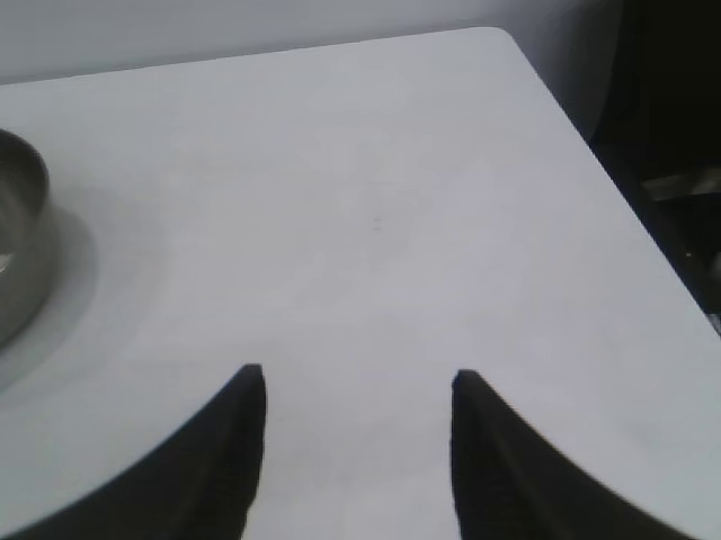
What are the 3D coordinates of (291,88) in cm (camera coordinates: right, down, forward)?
(-6.2, -14.5, 49.6)

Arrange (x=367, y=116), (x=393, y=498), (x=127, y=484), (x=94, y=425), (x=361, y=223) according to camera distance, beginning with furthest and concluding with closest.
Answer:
(x=367, y=116)
(x=361, y=223)
(x=94, y=425)
(x=393, y=498)
(x=127, y=484)

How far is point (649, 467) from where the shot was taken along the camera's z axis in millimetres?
273

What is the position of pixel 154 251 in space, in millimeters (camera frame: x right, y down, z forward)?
(-138, -4, 384)

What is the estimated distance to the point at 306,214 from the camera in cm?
39.5

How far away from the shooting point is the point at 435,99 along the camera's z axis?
47.1 centimetres

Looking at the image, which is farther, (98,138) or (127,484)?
(98,138)

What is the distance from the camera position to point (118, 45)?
52.3 cm

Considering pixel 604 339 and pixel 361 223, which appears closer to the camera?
pixel 604 339

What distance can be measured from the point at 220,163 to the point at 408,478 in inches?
10.73

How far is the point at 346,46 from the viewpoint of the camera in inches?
21.01

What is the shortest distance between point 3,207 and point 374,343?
0.897ft

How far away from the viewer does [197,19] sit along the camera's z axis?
1.686 ft

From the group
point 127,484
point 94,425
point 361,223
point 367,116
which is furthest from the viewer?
point 367,116

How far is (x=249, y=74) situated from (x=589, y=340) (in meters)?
0.36

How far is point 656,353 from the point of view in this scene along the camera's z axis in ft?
1.02

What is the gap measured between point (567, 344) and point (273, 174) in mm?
234

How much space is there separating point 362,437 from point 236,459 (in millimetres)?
204

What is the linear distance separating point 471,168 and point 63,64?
15.22 inches

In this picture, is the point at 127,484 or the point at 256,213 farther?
the point at 256,213

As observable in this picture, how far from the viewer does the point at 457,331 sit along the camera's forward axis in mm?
326

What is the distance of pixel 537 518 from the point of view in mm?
74

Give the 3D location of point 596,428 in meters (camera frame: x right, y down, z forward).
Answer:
(0.114, 0.084, 0.286)
